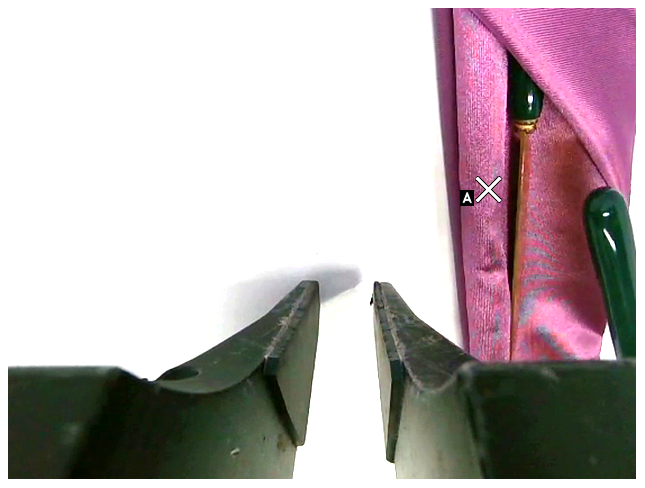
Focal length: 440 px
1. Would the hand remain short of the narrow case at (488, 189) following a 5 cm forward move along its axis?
no
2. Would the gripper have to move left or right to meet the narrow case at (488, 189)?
right
